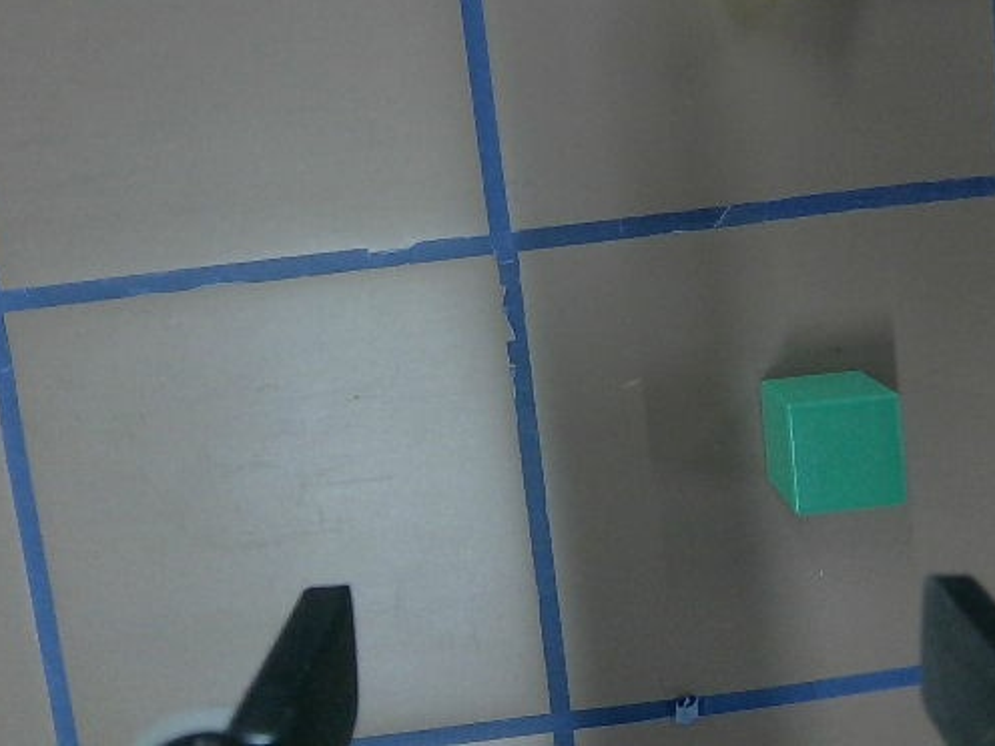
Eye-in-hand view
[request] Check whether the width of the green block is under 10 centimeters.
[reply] Yes.
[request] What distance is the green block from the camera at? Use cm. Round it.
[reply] Roughly 39 centimeters.
